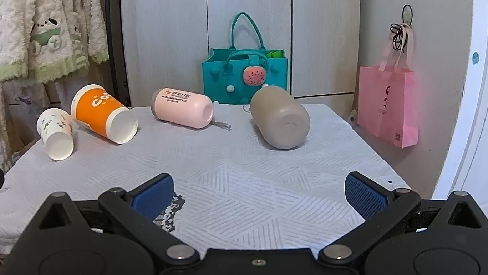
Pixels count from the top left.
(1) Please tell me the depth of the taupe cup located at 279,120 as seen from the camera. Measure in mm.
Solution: approximately 382 mm
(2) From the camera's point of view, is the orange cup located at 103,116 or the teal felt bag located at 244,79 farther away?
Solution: the teal felt bag
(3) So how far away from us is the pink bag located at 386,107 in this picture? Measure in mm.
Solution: approximately 917 mm
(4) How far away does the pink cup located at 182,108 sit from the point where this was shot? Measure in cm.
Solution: approximately 45.1 cm
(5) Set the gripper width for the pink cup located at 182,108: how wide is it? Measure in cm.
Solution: approximately 6.2 cm
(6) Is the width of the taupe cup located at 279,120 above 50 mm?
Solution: yes
